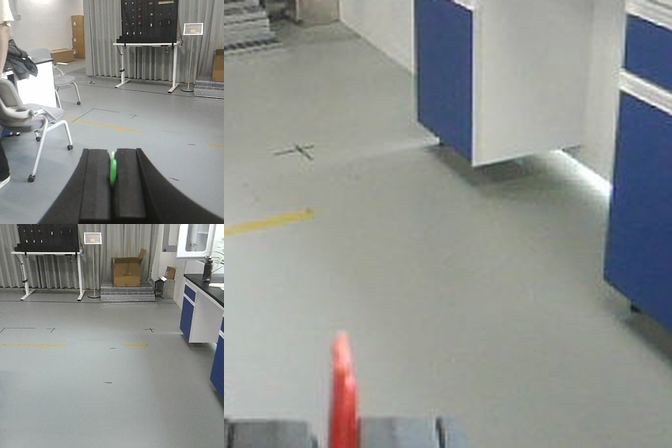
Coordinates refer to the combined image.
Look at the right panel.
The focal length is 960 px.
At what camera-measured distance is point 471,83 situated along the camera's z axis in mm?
2460

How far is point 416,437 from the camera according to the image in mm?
109

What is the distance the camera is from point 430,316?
2051mm

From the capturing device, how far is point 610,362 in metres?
1.91

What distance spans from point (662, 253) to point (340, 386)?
177.7cm

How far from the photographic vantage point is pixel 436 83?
8.720ft

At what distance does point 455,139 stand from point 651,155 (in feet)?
2.94

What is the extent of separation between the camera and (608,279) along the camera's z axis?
2036 millimetres

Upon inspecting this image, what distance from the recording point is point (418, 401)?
1779 millimetres

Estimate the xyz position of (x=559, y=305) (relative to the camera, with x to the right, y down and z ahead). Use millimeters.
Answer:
(234, 176, 2092)

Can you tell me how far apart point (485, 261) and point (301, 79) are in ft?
4.84

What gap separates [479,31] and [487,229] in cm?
48.3

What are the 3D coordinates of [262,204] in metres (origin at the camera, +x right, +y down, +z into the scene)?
(-0.495, -0.053, 2.540)

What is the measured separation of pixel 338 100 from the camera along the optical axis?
326.3 cm

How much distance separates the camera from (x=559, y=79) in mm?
2543

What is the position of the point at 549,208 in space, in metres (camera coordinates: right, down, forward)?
(0.257, -0.039, 2.511)
